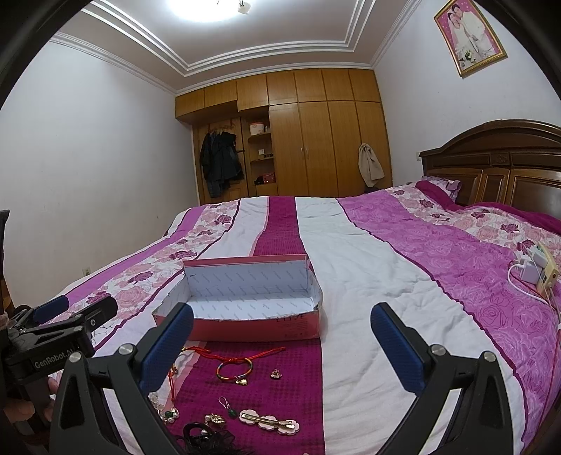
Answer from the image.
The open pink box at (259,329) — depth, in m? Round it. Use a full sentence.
The distance from the camera to the open pink box at (259,329) is 0.29 m.
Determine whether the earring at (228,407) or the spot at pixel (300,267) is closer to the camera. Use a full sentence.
In the comparison between the earring at (228,407) and the spot at pixel (300,267), the closer to the camera is the earring at (228,407).
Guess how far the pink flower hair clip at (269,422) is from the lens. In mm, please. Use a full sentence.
The range from the camera to the pink flower hair clip at (269,422) is 162 mm.
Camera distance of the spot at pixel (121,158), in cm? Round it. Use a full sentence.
The z-distance from the camera to the spot at pixel (121,158) is 163 cm.
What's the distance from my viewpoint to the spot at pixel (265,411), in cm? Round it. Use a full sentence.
The z-distance from the camera to the spot at pixel (265,411) is 18 cm.
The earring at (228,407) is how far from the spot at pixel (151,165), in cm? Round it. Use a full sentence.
A straight line from the spot at pixel (151,165) to the earring at (228,407) would be 272 cm long.
